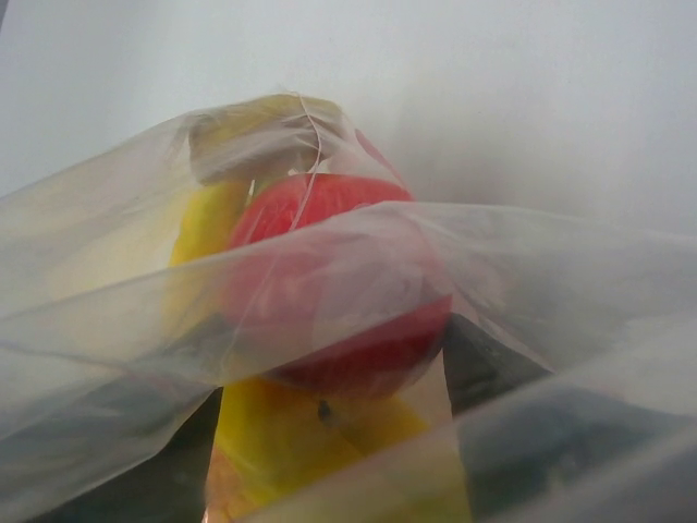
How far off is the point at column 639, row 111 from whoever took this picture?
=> 178 mm.
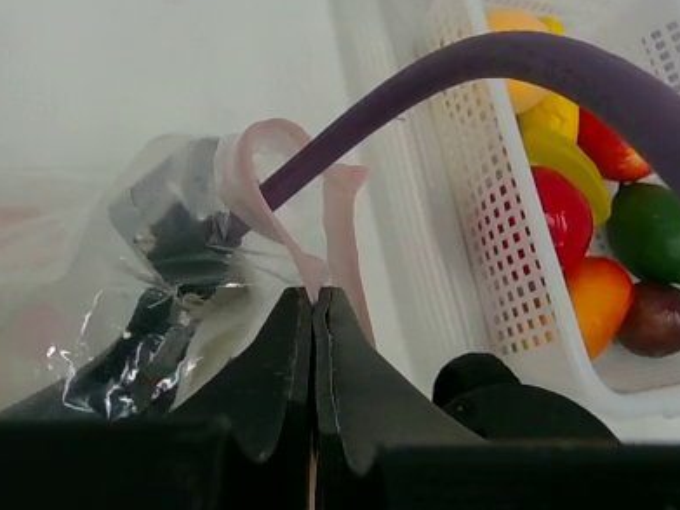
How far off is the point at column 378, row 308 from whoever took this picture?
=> 447 mm.
